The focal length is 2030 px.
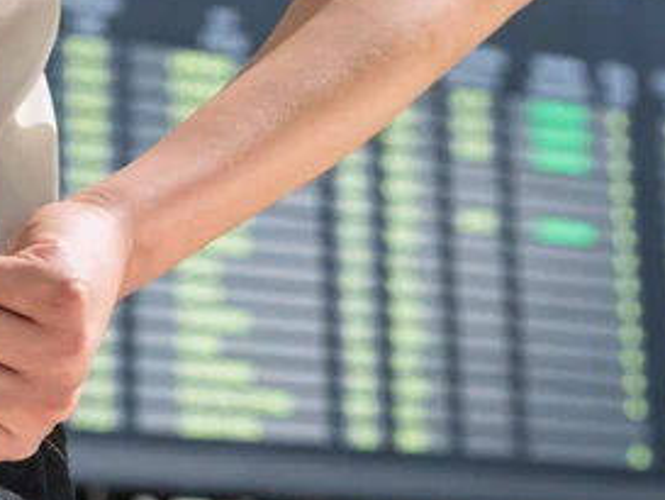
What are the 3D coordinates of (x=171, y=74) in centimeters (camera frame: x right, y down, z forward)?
(-37, -40, 465)

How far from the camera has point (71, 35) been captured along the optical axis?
460cm

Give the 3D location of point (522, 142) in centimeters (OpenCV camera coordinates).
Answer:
(47, -26, 507)

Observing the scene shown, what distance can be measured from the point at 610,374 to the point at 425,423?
0.53 meters

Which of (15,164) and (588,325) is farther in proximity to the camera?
(588,325)

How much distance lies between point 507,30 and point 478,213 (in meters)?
0.48

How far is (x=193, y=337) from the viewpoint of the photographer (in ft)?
15.0

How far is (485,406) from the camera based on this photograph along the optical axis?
4.87 meters

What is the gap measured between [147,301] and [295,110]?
12.8 feet

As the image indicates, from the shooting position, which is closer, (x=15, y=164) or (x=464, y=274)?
(x=15, y=164)

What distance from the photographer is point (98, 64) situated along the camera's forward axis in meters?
4.60

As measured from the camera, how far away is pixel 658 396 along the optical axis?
16.6 ft

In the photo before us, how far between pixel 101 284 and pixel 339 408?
4.10 meters

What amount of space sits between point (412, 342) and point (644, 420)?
0.63 m

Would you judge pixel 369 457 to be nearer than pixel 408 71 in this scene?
No

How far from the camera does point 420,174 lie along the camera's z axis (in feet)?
16.3

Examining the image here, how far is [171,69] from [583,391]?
4.20ft

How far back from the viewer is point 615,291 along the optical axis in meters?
5.11

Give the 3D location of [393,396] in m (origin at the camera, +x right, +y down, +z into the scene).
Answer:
(0.14, 0.34, 4.77)

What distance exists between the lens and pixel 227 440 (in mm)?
4504

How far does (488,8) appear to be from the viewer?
2.44ft
